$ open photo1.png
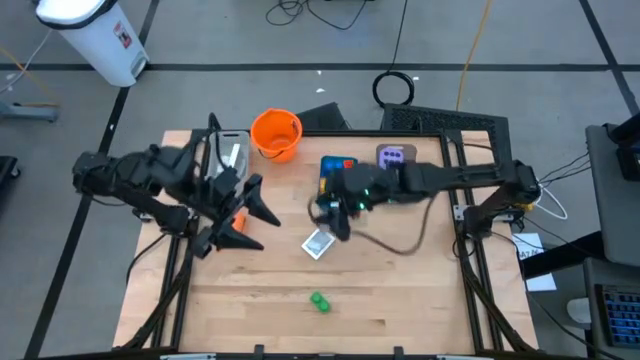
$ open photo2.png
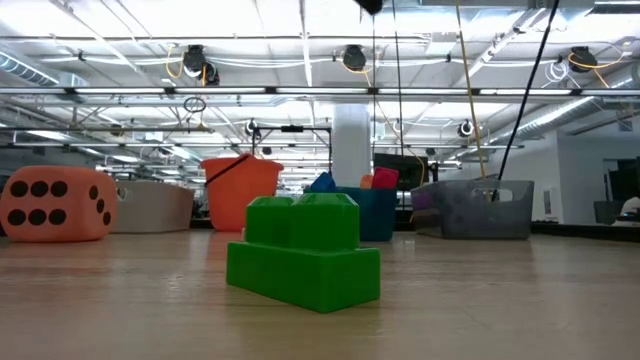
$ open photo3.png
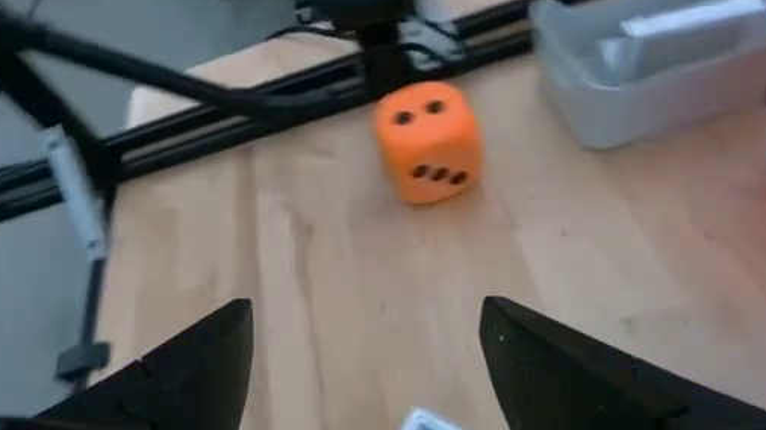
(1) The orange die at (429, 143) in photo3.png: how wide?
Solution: 8.4 centimetres
